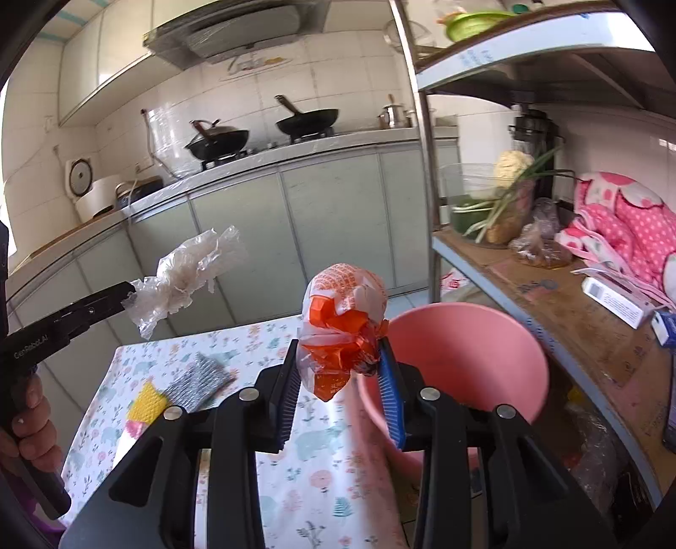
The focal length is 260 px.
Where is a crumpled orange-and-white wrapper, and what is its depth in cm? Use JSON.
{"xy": [344, 313], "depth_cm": 10.6}
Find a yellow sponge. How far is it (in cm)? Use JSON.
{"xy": [146, 401], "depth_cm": 27.4}
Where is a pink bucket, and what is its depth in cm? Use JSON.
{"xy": [465, 359], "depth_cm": 35.6}
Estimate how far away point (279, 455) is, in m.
0.228
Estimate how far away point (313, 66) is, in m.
1.145
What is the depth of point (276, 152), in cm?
87.0
